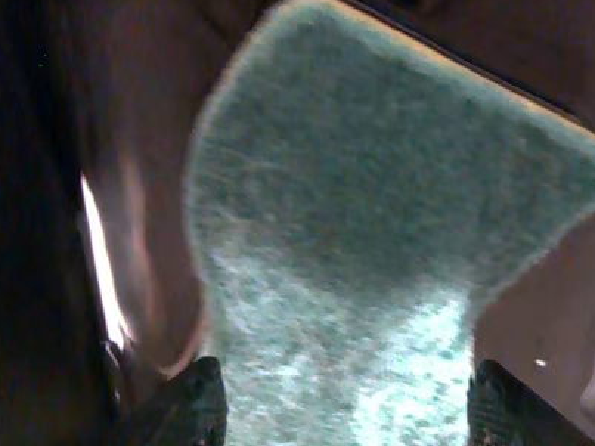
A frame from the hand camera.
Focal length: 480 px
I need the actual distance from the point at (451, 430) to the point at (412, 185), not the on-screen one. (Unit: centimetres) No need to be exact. 7
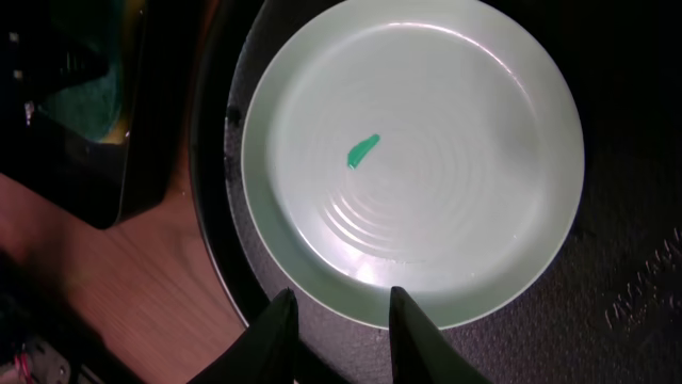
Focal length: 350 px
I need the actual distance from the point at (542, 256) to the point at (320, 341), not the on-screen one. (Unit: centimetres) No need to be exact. 16
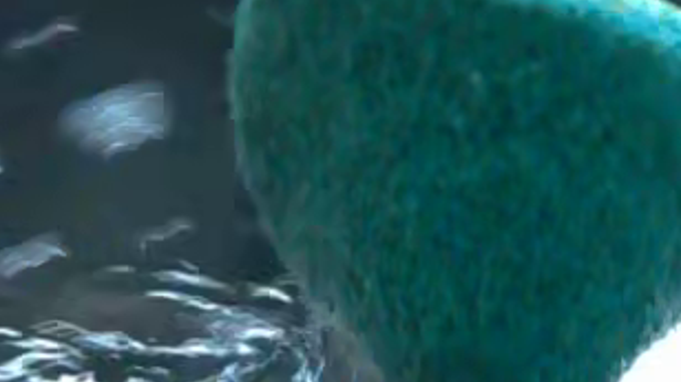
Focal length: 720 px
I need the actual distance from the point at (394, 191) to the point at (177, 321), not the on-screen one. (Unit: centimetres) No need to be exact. 16
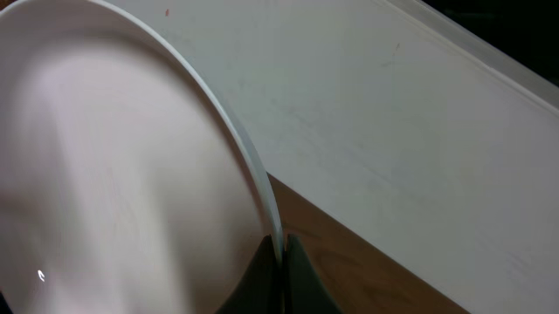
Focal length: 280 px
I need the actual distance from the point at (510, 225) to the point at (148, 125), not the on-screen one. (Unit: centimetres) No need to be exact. 55
